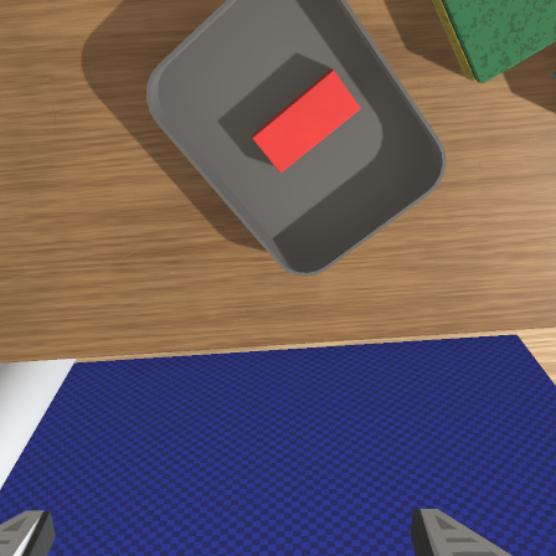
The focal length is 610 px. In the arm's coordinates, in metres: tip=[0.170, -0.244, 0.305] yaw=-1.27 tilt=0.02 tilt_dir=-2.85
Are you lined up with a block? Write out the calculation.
Block: at (305, 121)
Spot straight below the gripper: (260, 199)
Error right in the image ≈ 0.027 m
Error up in the image ≈ 0.049 m
Image right, in the arm's axes = (cos(yaw), sin(yaw)) = (cos(-1.27), sin(-1.27)) = (0.296, -0.955)
Image up, in the arm's axes = (-sin(yaw), cos(yaw)) = (0.955, 0.296)
Move = error right × image right + error up × image up = 0.027 × (0.296, -0.955) + 0.049 × (0.955, 0.296) = (0.055, -0.011) m
Target = tip + move = (0.170, -0.244) + (0.055, -0.011) = (0.225, -0.255) m
Distance to move = √(0.055² + (-0.011)²) = 0.056 m
Lined up (within 0.02 m)? 0.056 ≥ 0.02, so no
